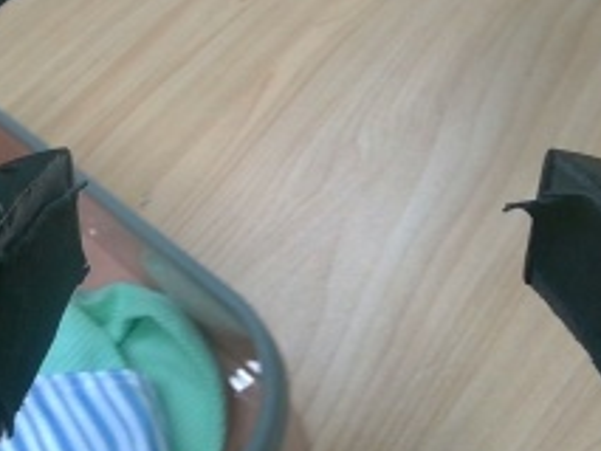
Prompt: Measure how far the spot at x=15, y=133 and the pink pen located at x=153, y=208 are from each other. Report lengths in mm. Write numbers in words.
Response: Pink pen not found.

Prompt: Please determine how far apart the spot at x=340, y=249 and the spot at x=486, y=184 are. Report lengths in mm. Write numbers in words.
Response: Seventy-three millimetres.

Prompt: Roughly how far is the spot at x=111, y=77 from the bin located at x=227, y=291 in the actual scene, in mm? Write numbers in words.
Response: Two hundred fifty millimetres.

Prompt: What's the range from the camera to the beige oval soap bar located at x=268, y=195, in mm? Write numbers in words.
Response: Not in view.

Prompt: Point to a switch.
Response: Not visible.

